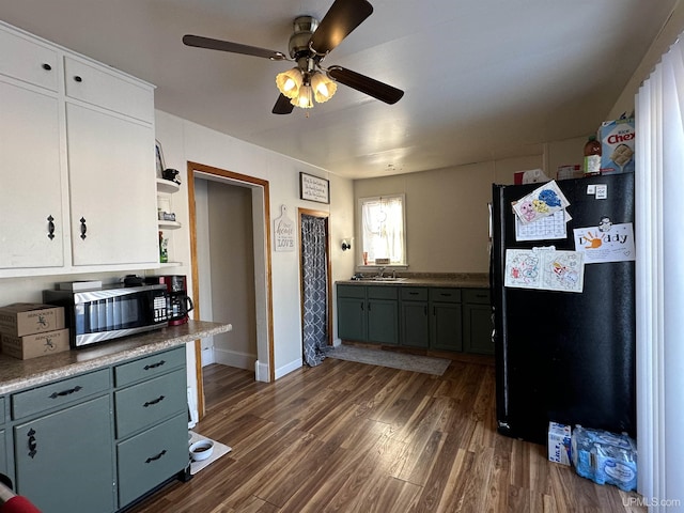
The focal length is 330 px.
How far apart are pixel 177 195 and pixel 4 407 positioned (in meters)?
1.78

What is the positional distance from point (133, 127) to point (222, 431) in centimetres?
231

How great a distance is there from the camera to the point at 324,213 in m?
4.56

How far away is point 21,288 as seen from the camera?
187cm

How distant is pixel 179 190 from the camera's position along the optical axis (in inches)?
107

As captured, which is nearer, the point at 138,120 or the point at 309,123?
the point at 138,120

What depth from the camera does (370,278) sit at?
197 inches

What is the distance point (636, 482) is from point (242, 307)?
3640mm

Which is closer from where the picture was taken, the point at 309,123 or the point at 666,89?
the point at 666,89

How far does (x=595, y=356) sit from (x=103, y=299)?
3010 millimetres

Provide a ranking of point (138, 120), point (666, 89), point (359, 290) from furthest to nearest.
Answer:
point (359, 290) → point (138, 120) → point (666, 89)

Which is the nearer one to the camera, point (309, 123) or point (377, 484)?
point (377, 484)

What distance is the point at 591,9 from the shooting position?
1.58 metres

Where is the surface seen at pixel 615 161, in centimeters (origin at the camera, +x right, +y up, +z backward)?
(172, 59, -208)

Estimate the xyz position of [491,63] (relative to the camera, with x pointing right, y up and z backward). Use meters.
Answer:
(0.91, 1.18, -2.02)

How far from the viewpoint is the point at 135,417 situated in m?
1.80

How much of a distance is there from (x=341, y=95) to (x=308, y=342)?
286cm

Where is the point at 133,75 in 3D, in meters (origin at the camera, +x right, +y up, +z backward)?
(-1.32, 1.14, -2.09)

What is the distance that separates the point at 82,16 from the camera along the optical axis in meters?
1.55

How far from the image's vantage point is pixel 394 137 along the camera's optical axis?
331 cm

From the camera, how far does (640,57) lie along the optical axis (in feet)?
6.48

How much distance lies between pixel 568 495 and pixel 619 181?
1858 mm

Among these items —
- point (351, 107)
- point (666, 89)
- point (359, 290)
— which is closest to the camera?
point (666, 89)
